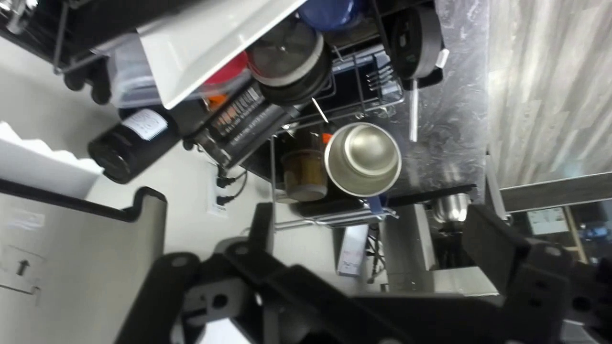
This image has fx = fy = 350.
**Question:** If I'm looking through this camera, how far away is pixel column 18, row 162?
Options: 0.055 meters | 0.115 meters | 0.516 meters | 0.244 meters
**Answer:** 0.516 meters

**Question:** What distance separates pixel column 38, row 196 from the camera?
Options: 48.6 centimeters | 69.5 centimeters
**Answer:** 48.6 centimeters

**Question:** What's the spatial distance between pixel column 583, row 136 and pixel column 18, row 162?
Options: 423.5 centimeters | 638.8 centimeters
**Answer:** 423.5 centimeters

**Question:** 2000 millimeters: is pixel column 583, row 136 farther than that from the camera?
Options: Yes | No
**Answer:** Yes

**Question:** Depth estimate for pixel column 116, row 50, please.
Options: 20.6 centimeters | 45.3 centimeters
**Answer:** 45.3 centimeters

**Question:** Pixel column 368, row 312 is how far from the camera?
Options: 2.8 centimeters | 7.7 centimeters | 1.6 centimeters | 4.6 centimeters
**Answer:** 7.7 centimeters

